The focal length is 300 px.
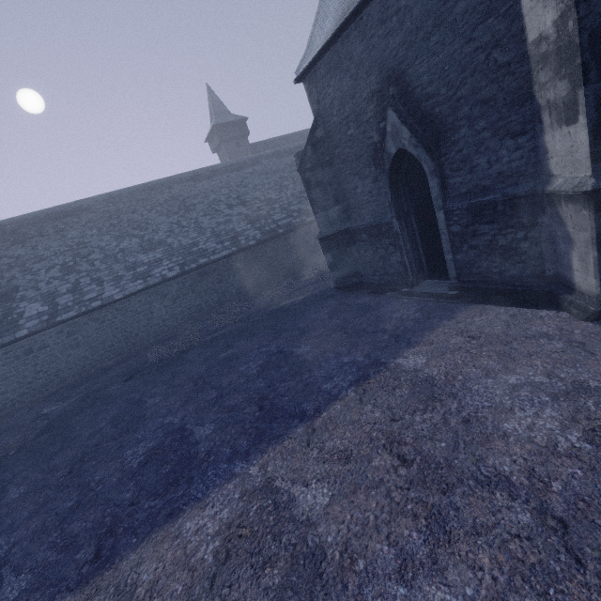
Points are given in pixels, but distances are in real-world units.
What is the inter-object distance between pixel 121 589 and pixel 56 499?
3526mm

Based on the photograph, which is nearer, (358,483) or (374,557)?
(374,557)

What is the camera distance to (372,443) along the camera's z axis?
15.0 feet

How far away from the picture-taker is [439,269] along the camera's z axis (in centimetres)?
916

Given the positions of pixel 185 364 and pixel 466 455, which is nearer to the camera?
pixel 466 455

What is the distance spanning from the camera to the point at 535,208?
19.5 feet

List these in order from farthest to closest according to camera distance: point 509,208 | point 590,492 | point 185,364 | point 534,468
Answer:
point 185,364
point 509,208
point 534,468
point 590,492

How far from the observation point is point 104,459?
6.86m

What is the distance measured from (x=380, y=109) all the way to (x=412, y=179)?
2.06m

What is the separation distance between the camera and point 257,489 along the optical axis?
14.9 ft

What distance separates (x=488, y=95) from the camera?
19.7ft

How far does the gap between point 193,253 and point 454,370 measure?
1501 cm

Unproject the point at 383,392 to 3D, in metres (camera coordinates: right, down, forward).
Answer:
(1.55, 1.71, 5.61)

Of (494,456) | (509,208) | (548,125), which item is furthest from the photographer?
(509,208)

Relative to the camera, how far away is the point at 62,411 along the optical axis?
431 inches

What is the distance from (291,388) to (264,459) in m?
1.98

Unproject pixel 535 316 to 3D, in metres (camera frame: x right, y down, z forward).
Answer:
(4.79, 0.33, 6.12)

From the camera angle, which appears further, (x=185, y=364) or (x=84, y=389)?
(x=84, y=389)

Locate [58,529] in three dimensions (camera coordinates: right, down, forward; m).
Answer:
(-4.23, 4.00, 5.26)

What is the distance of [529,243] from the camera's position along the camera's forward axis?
6.29 meters

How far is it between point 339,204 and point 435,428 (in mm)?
8503

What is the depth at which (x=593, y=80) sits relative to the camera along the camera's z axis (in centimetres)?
427

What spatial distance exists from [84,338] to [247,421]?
487 inches
